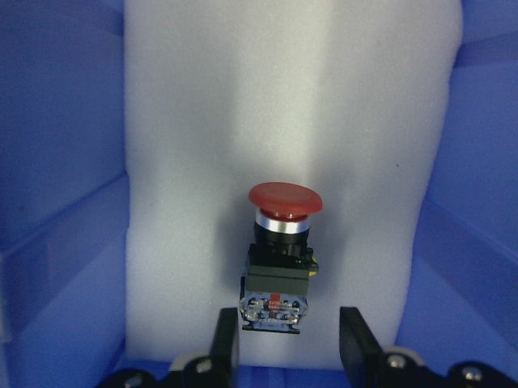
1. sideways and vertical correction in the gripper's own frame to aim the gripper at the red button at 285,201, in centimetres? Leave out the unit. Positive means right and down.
[0.1, -5.0]
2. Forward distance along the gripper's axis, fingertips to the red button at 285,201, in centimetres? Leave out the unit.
3.7
